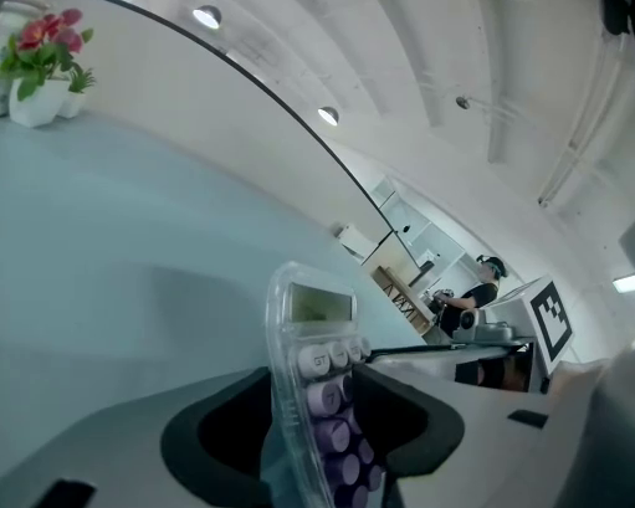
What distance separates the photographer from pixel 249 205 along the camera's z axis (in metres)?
0.410

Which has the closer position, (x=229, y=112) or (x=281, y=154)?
(x=229, y=112)

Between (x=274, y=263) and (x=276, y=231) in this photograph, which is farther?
(x=276, y=231)

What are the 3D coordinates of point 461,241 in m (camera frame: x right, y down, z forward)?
(3.733, -0.398, 4.253)

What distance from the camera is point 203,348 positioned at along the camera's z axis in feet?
0.363

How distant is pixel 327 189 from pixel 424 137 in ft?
14.469

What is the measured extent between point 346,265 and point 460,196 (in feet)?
12.105

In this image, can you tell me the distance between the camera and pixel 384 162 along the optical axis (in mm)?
4112

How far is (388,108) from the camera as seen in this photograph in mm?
3956

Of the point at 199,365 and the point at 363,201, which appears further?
the point at 363,201

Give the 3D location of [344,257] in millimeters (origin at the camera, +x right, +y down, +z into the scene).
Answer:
(101, 13, 689)

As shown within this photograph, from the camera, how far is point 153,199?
188 mm

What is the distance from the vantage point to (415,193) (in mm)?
3686

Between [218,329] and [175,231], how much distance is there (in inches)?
5.03

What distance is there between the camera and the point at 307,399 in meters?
0.078

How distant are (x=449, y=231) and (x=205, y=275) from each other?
5.693 metres

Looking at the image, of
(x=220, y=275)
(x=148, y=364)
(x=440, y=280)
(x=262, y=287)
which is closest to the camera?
(x=148, y=364)

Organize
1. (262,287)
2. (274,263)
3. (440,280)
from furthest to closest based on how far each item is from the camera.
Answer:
(440,280), (274,263), (262,287)

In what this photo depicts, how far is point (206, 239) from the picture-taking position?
215mm

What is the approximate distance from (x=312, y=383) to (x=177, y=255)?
0.169 metres

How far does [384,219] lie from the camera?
3.690 ft

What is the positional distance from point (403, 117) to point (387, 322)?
207.89 inches

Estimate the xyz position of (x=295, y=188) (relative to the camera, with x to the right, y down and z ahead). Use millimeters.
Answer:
(-79, -239, 662)
